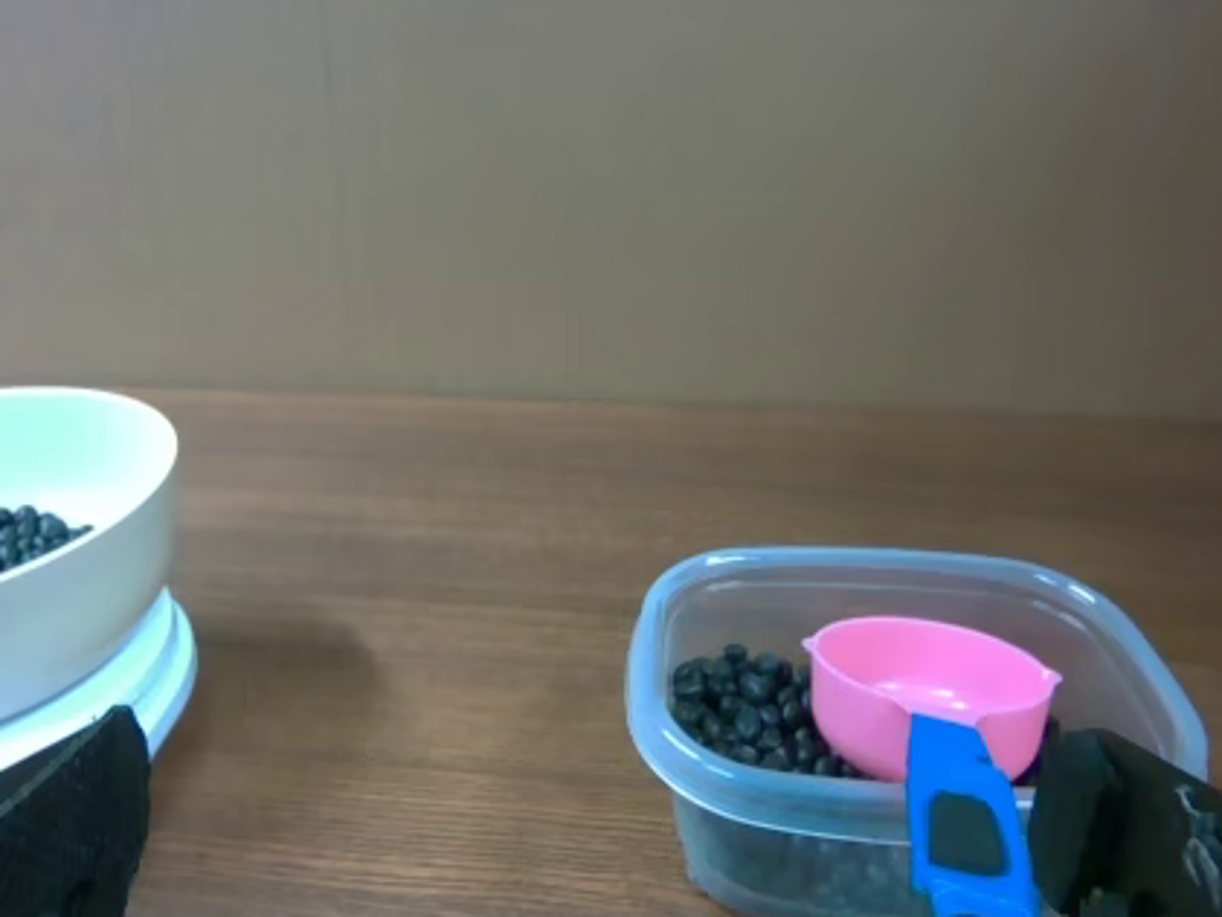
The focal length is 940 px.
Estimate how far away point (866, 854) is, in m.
0.25
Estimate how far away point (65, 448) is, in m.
0.39
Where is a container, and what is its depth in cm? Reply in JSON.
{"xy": [793, 837], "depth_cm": 25.2}
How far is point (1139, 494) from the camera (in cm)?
52.1
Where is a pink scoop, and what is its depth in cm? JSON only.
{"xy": [901, 665], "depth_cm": 31.7}
